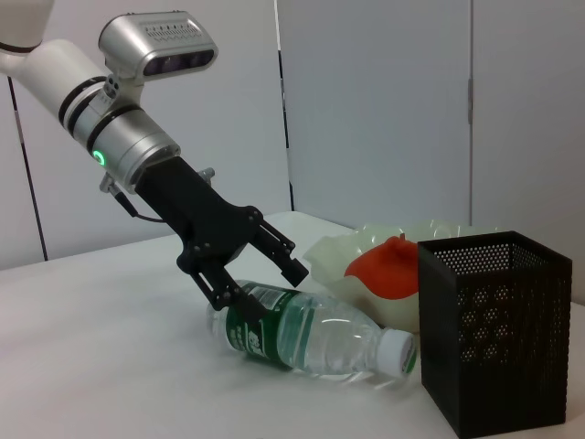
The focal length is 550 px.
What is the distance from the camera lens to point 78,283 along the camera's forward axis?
27.11 inches

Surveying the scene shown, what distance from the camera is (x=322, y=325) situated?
409 millimetres

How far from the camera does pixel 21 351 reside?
1.700 ft

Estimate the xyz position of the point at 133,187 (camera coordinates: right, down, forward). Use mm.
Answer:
(-128, -26, 433)

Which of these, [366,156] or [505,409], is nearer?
[505,409]

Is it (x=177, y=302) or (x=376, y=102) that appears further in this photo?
(x=376, y=102)

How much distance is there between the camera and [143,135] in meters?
0.429

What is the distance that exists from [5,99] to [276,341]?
574 mm

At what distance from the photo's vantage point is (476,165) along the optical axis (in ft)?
2.004

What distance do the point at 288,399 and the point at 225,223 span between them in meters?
0.138

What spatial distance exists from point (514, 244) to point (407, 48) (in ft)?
1.159

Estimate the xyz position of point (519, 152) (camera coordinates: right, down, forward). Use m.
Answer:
(0.222, -0.069, 0.560)

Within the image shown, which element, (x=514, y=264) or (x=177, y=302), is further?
(x=177, y=302)

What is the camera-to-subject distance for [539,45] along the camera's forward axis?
51.8 centimetres

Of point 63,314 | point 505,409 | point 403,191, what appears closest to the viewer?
point 505,409

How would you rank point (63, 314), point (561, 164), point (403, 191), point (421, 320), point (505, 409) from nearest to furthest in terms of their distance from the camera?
point (505, 409)
point (421, 320)
point (561, 164)
point (63, 314)
point (403, 191)

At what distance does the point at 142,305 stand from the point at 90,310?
0.182 ft

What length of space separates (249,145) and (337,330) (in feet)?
1.884

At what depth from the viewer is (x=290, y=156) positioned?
958 mm

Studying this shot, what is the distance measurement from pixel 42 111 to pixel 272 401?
1.917 ft

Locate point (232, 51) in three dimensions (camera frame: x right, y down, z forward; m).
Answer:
(-0.105, -0.269, 0.883)

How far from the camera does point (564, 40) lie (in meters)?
0.496

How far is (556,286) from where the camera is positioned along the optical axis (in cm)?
33.0
